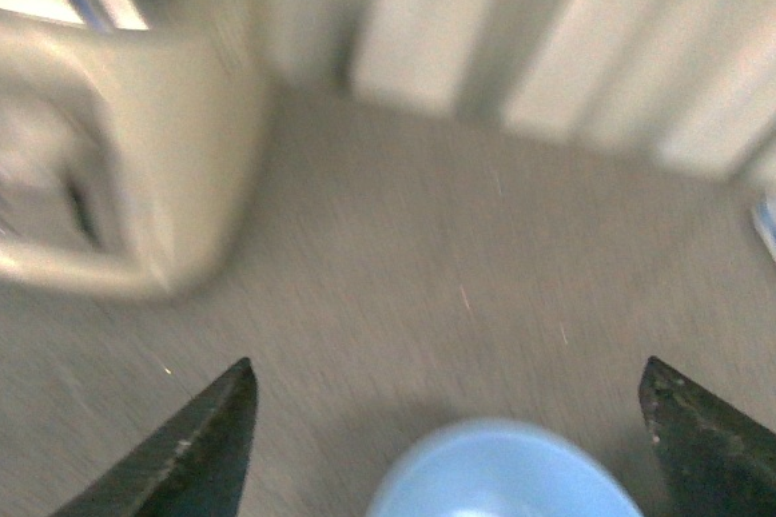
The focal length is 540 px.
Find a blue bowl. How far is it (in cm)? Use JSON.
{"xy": [492, 497], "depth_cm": 25.3}
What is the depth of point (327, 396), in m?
0.278
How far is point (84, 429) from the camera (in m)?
0.237
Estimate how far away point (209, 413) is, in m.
0.081
